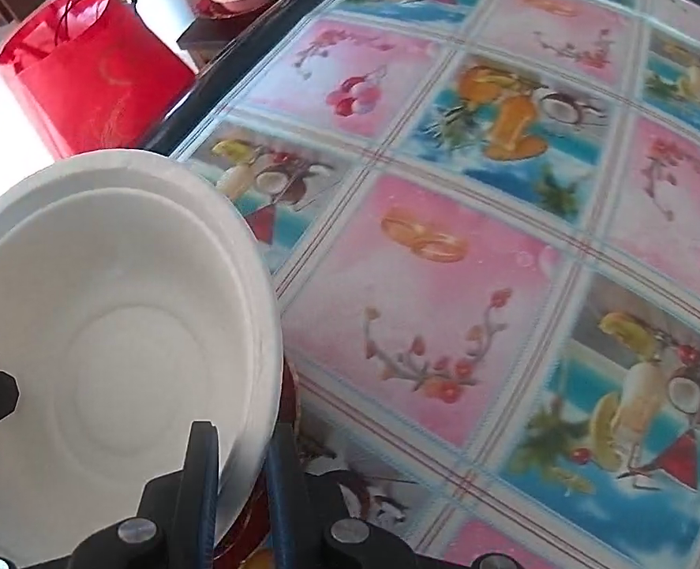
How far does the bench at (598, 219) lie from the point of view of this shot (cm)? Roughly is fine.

27

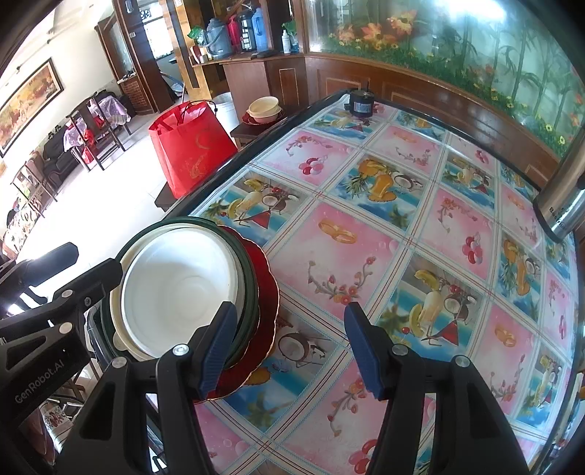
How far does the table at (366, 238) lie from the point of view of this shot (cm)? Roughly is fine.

28

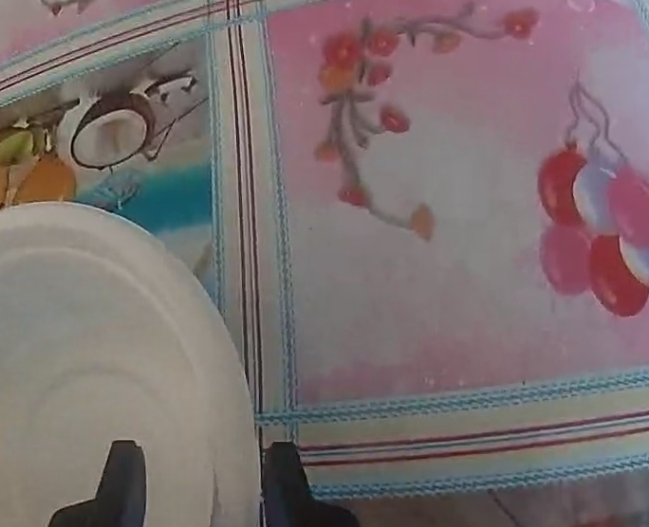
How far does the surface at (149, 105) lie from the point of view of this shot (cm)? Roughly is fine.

19

